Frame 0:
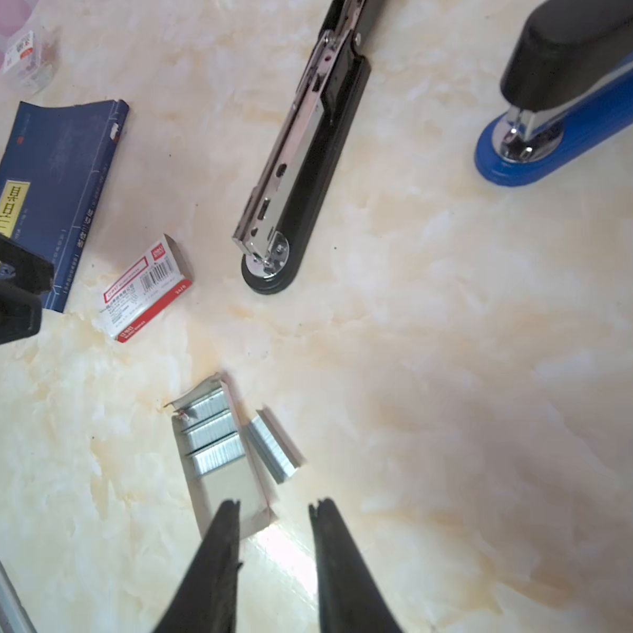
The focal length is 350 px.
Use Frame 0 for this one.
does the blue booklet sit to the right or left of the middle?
left

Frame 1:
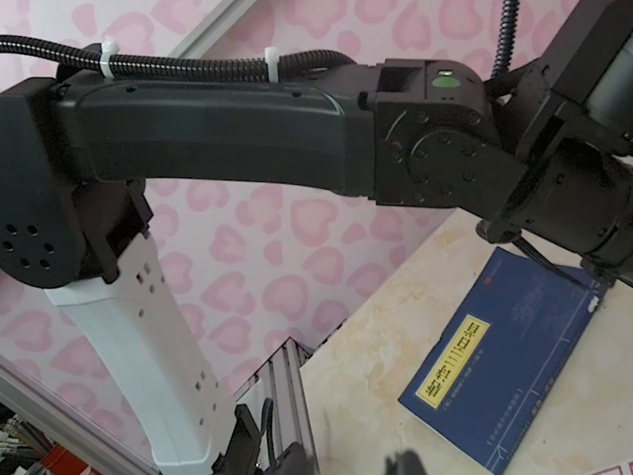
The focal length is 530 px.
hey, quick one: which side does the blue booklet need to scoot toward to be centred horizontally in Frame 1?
left

